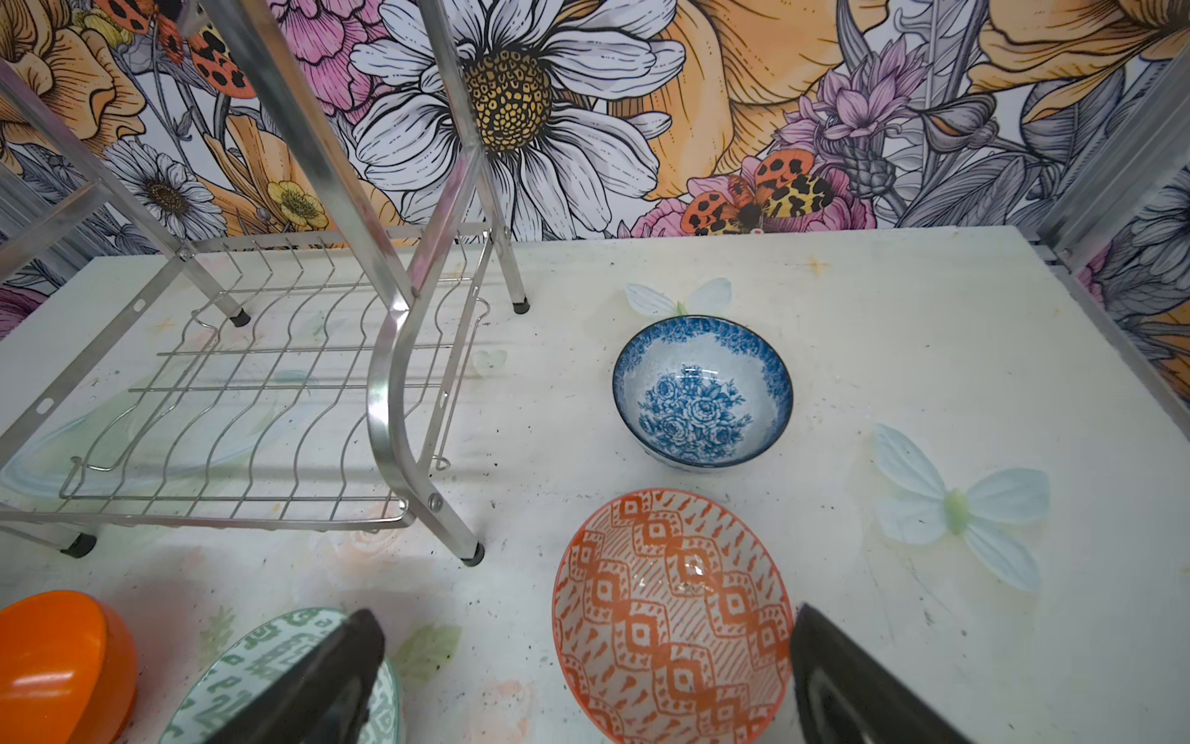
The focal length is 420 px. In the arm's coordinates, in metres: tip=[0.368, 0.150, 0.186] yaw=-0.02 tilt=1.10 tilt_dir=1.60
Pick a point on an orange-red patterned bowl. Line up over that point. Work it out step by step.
Orange-red patterned bowl: at (671, 602)
Going straight down, the gripper lands at: (611, 681)
Error right in the image ≈ 0.037 m
Error up in the image ≈ 0.038 m
Image right, in the arm's axes = (cos(yaw), sin(yaw)) = (cos(-0.02), sin(-0.02)) = (1.000, -0.020)
Image up, in the arm's axes = (-sin(yaw), cos(yaw)) = (0.020, 1.000)
Move = error right × image right + error up × image up = 0.037 × (1.000, -0.020) + 0.038 × (0.020, 1.000) = (0.038, 0.037) m
Goal = tip + move = (0.368, 0.150) + (0.038, 0.037) = (0.406, 0.187) m
Distance to move = √(0.038² + 0.037²) = 0.053 m
Lined up before moving (within 0.02 m)? 0.053 ≥ 0.02, so no
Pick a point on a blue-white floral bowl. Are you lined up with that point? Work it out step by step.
Blue-white floral bowl: at (700, 378)
Going straight down, the gripper lands at: (611, 681)
Error right in the image ≈ 0.080 m
Error up in the image ≈ 0.189 m
Image right, in the arm's axes = (cos(yaw), sin(yaw)) = (cos(-0.02), sin(-0.02)) = (1.000, -0.020)
Image up, in the arm's axes = (-sin(yaw), cos(yaw)) = (0.020, 1.000)
Move = error right × image right + error up × image up = 0.080 × (1.000, -0.020) + 0.189 × (0.020, 1.000) = (0.084, 0.187) m
Goal = tip + move = (0.368, 0.150) + (0.084, 0.187) = (0.452, 0.337) m
Distance to move = √(0.084² + 0.187²) = 0.205 m
Lined up (within 0.02 m)? 0.205 ≥ 0.02, so no
